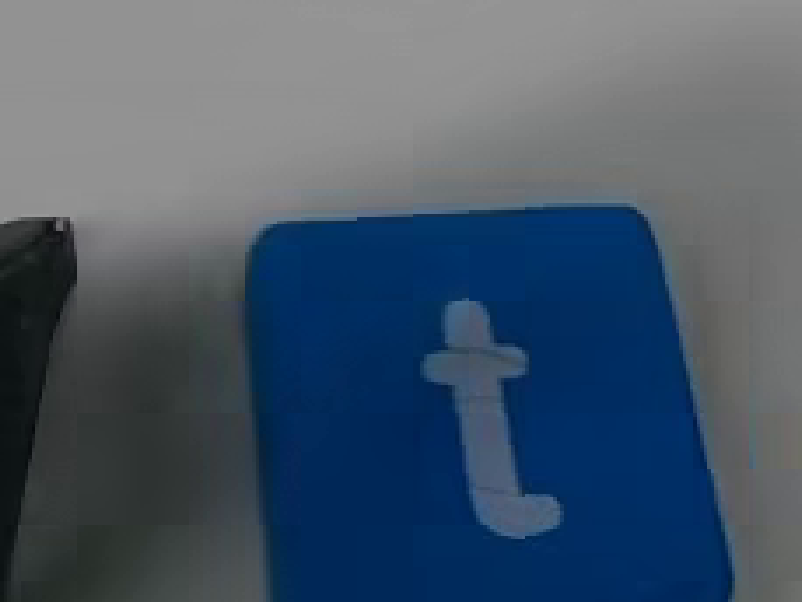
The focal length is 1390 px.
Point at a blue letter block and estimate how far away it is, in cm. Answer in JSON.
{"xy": [492, 435], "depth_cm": 10.0}
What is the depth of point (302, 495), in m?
0.095
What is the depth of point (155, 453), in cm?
10.9
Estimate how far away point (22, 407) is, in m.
0.087
